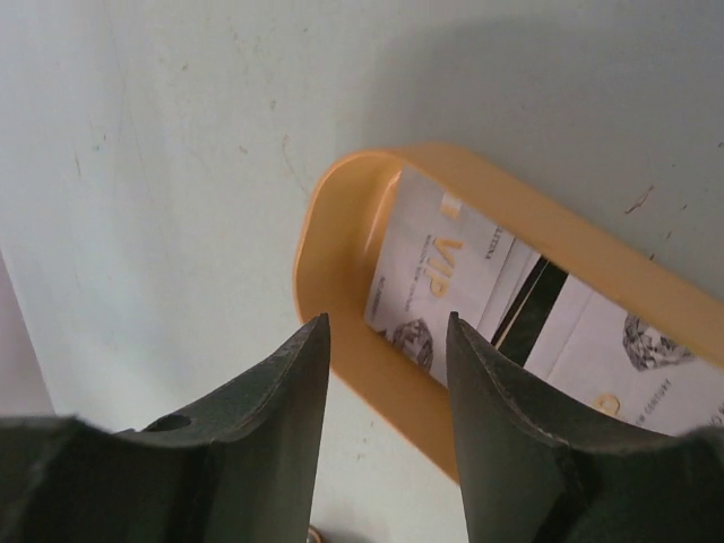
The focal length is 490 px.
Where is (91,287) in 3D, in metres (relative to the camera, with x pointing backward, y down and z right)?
(-0.495, 0.016, -0.266)

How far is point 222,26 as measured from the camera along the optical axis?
10.10 inches

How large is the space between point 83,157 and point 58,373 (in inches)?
15.37

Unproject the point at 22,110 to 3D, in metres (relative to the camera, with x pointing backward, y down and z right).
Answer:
(-0.468, -0.149, -0.314)

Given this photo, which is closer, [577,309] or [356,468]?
[577,309]

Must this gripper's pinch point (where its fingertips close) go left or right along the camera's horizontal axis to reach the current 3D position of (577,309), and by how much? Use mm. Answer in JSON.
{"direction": "right", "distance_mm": 65}

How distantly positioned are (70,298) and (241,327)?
31.5cm

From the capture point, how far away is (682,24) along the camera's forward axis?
131mm

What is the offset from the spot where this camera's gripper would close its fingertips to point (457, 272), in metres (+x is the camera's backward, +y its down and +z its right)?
(-0.040, -0.017, 0.030)

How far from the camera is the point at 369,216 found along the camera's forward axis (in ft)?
0.69

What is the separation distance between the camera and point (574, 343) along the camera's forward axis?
6.46 inches

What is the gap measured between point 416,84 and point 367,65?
0.03 meters

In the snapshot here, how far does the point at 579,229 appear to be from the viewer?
0.510 ft

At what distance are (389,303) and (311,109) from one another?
0.327ft

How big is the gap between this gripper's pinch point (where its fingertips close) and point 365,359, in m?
0.07

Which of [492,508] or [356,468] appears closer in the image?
[492,508]

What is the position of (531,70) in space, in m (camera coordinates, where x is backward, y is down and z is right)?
(-0.162, -0.068, 0.058)

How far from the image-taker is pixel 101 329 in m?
0.51

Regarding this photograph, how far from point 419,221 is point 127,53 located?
0.25 metres

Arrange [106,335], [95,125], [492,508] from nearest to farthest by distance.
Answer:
[492,508] → [95,125] → [106,335]

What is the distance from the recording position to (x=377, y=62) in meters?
0.20

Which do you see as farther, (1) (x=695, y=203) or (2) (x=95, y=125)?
(2) (x=95, y=125)

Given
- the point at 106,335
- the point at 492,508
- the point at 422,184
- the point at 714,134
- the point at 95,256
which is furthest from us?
the point at 106,335

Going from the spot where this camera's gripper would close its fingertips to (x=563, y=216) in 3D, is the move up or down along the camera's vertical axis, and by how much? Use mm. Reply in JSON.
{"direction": "up", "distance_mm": 35}

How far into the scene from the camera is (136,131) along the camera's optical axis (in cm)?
34.5

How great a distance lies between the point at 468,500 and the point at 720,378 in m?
0.09

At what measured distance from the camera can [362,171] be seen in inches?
7.31
